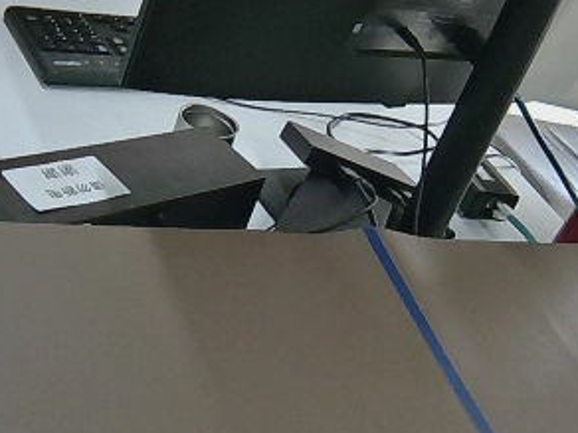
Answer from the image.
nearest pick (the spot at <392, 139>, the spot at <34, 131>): the spot at <34, 131>
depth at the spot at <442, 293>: 25.3 inches
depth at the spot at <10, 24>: 36.7 inches
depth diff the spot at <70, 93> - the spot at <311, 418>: 14.9 inches
